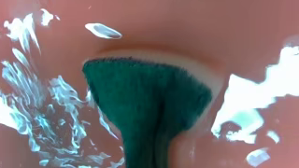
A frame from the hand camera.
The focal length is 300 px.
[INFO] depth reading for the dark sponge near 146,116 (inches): 4.5
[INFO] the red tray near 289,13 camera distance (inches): 4.7
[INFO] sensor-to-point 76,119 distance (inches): 5.2
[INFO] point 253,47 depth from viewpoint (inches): 4.8
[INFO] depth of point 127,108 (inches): 4.5
